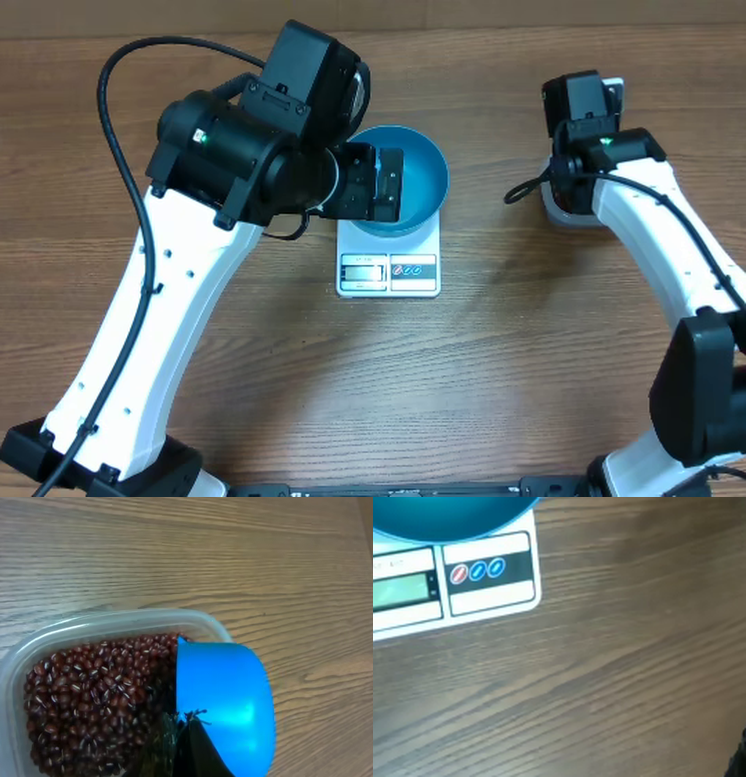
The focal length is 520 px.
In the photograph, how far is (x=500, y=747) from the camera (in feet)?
1.401

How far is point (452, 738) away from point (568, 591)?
0.150 meters

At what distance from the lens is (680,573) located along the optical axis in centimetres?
46.3

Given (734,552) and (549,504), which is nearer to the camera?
(549,504)

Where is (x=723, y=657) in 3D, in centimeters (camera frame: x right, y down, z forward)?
(14.6, 1.7, 49.4)

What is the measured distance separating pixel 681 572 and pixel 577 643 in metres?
0.114

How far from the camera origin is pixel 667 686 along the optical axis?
477mm

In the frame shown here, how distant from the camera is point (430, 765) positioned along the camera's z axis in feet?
1.335

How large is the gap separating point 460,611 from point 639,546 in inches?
6.50

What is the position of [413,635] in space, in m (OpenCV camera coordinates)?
(-0.112, -0.001, 0.384)

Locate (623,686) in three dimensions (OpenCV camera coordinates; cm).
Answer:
(5.3, 4.1, 46.0)

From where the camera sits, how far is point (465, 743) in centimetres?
41.5

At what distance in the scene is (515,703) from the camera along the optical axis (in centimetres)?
42.5

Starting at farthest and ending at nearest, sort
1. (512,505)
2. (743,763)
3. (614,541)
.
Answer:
(614,541), (512,505), (743,763)

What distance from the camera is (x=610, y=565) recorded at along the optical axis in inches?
17.17

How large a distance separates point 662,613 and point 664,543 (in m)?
0.060

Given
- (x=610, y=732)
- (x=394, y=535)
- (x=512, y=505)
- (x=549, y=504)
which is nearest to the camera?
(x=394, y=535)

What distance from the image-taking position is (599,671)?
1.474ft

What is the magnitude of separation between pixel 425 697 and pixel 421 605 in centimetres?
7.5

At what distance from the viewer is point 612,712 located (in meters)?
0.461

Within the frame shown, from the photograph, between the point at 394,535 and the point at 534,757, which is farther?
the point at 534,757

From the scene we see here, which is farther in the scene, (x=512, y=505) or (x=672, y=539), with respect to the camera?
(x=672, y=539)

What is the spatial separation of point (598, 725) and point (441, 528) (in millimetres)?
232
